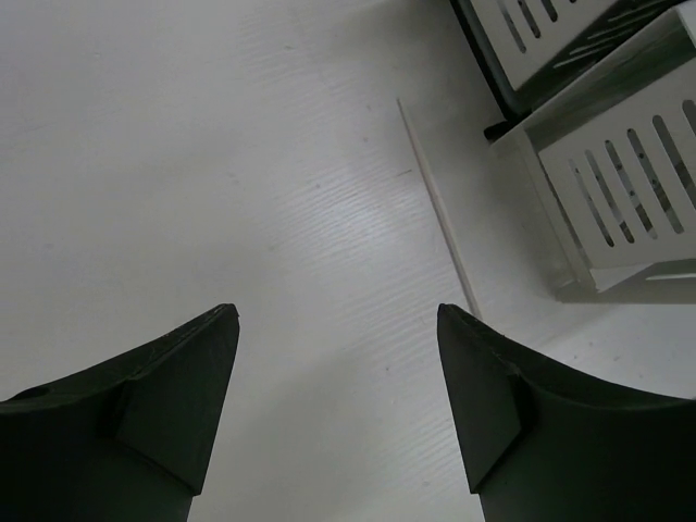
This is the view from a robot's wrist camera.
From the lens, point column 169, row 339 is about 108 millimetres away.
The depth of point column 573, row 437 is 58 millimetres.
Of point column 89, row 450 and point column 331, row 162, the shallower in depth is point column 89, row 450.
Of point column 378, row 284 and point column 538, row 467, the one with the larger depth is point column 378, row 284.
